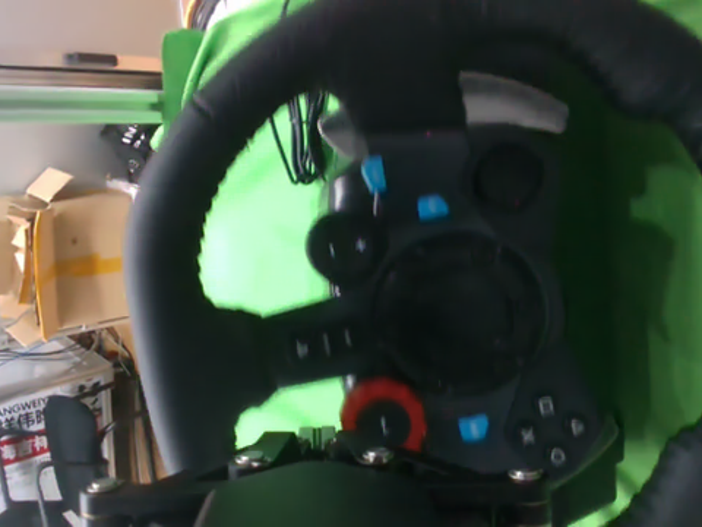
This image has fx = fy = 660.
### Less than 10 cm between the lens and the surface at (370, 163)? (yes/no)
no

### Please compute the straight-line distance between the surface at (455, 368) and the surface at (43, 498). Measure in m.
2.675

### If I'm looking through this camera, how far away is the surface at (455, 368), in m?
0.280

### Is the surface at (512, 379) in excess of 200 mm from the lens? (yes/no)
yes

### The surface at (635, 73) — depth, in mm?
251

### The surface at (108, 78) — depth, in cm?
165.6

